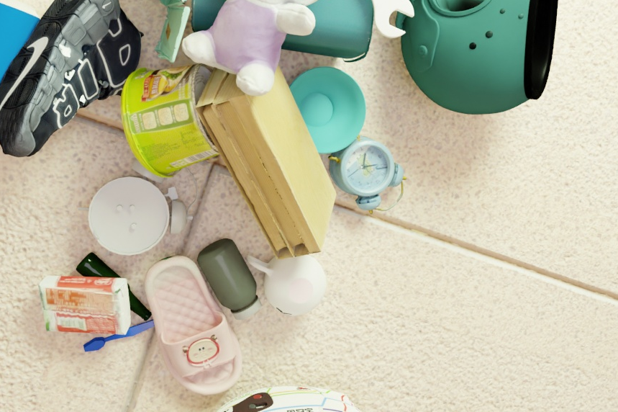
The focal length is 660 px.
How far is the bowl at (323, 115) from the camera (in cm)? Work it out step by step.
Edge pixels: (310, 68), (346, 147)
Physical span across the view ≈ 12.4 cm
Span in pixels = √((346 − 310)² + (147 − 68)²) = 87 px
Depth = focal length × physical span / span in pixels = 660 × 12.4 / 87 = 94.1 cm
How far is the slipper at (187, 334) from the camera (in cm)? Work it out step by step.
Edge pixels: (156, 262), (223, 391)
Physical span across the view ≈ 20.4 cm
Span in pixels = √((223 − 156)² + (391 − 262)²) = 145 px
Depth = focal length × physical span / span in pixels = 660 × 20.4 / 145 = 92.9 cm
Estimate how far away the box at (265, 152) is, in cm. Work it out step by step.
Edge pixels: (221, 71), (313, 254)
Physical span across the view ≈ 26.5 cm
Span in pixels = √((313 − 221)² + (254 − 71)²) = 205 px
Depth = focal length × physical span / span in pixels = 660 × 26.5 / 205 = 85.3 cm
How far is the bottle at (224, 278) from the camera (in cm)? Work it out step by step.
Edge pixels: (210, 243), (251, 315)
Physical span across the view ≈ 11.7 cm
Span in pixels = √((251 − 210)² + (315 − 243)²) = 83 px
Depth = focal length × physical span / span in pixels = 660 × 11.7 / 83 = 93.0 cm
